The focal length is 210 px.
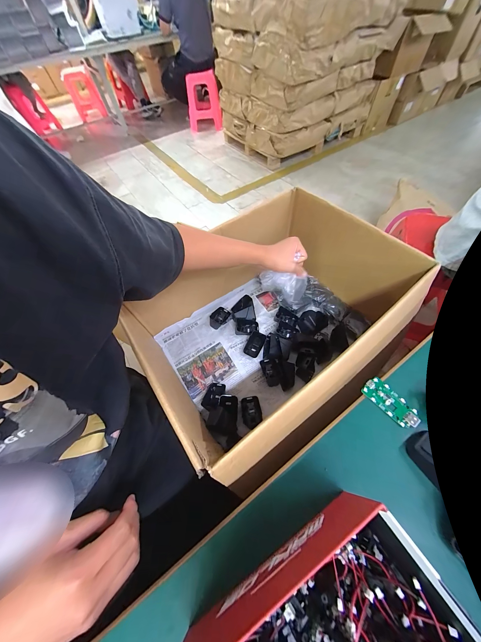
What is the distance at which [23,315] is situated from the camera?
171 mm

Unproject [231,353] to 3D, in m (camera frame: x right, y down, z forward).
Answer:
(-0.024, 0.089, 0.582)

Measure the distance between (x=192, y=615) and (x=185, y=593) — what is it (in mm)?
15

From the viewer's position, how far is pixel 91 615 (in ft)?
0.65

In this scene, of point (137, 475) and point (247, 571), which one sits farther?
point (137, 475)

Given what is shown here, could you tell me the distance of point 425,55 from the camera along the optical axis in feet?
4.70

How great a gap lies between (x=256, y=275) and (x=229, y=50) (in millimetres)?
1920

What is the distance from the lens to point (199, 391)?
541mm

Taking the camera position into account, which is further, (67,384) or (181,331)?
(181,331)

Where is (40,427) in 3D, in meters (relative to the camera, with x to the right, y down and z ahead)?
(-0.181, 0.097, 0.192)

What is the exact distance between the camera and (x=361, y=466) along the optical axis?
252 millimetres

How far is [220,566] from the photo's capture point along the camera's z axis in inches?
8.33

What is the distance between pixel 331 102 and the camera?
4.924 ft

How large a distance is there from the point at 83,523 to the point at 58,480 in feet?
0.20

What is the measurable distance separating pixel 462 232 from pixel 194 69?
2526mm

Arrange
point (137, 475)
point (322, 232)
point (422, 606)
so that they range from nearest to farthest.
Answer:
point (422, 606), point (137, 475), point (322, 232)

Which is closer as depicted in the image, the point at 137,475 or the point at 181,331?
the point at 137,475

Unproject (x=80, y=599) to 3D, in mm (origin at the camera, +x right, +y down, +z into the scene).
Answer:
(-145, 252, 192)

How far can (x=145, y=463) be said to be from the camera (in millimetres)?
343

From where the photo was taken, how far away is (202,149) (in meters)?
1.98

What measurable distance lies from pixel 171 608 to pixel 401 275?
0.57 meters

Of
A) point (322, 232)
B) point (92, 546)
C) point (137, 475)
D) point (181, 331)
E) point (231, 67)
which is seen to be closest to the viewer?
point (92, 546)

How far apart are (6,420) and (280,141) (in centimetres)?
209.0
